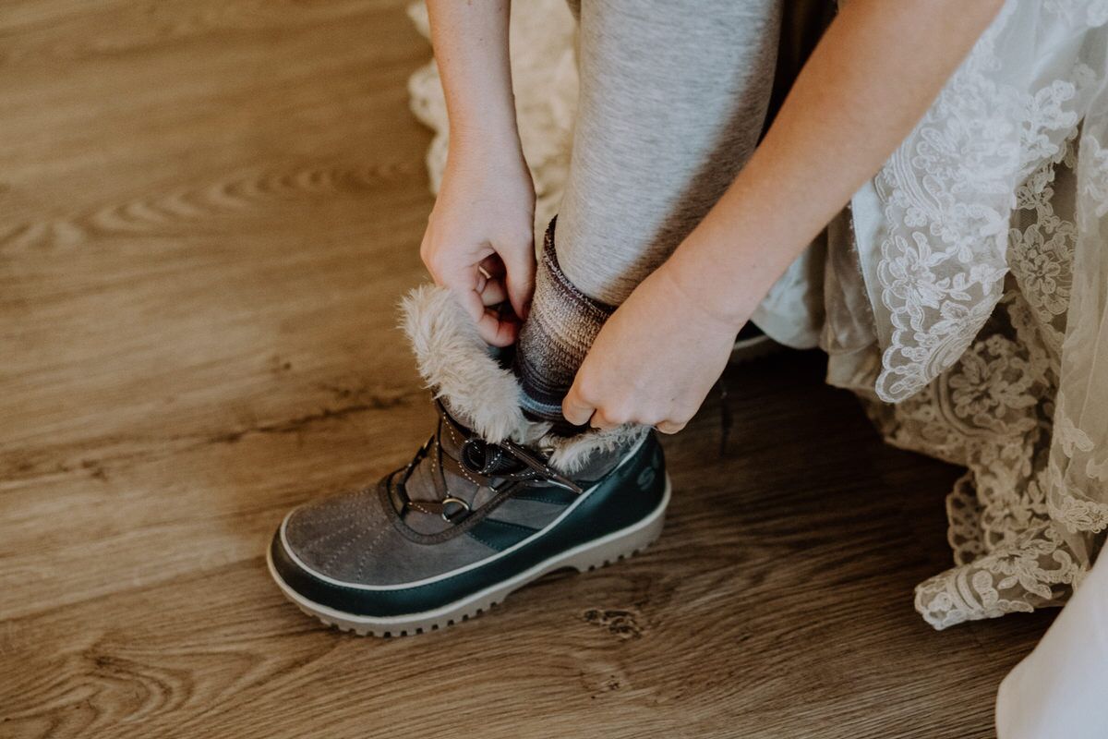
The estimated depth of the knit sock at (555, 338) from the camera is 84.7 cm.
